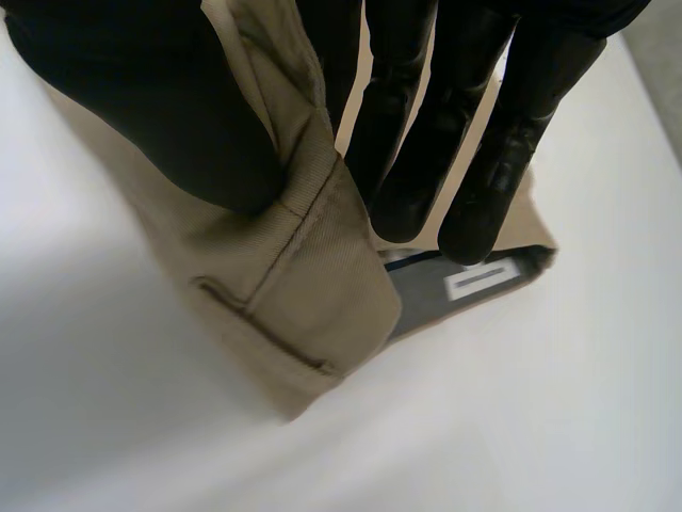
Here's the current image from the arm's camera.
Does the camera see the point at (645, 333) from a shorter distance than the point at (632, 85)?
yes
